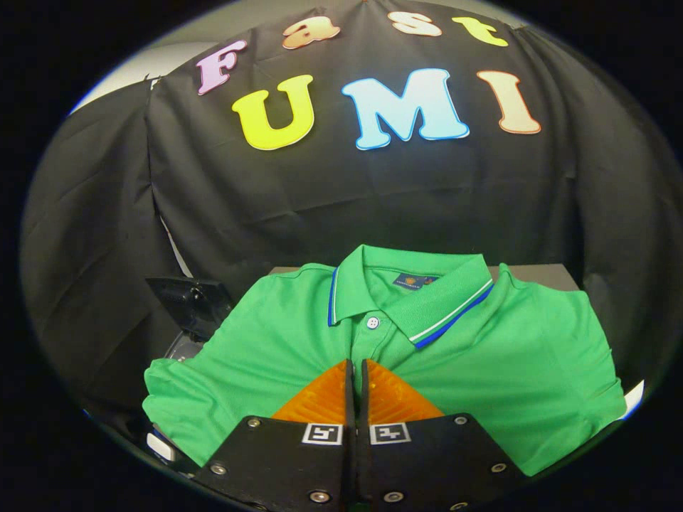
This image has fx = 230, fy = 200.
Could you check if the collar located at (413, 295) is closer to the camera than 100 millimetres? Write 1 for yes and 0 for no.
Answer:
0
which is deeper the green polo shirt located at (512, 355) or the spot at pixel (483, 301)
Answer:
spot at pixel (483, 301)
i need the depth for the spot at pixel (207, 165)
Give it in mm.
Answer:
762
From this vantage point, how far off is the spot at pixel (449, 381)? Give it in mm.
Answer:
119
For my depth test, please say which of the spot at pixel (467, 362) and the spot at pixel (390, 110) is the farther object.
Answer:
spot at pixel (390, 110)
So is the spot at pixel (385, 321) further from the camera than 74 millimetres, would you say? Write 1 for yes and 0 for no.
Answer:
1
